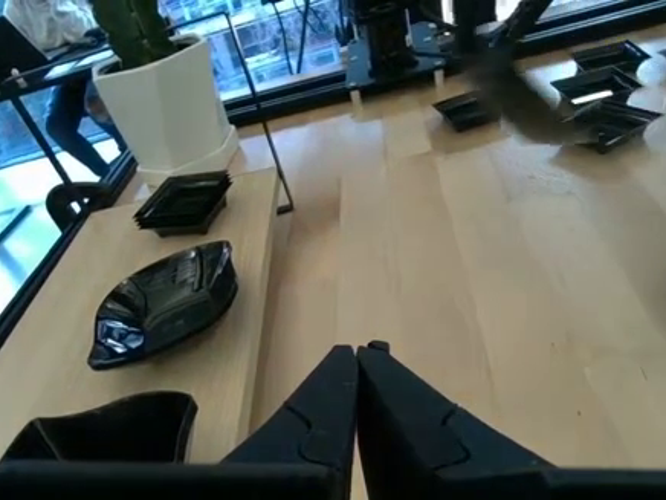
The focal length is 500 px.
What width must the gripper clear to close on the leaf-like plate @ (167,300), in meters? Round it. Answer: About 0.09 m.
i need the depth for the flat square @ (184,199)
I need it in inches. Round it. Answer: About 16 in.
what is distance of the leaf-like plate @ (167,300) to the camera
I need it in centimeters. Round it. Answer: About 30 cm.
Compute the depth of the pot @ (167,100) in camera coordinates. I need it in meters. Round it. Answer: About 0.53 m.
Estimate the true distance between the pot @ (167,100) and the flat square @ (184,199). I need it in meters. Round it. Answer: About 0.19 m.
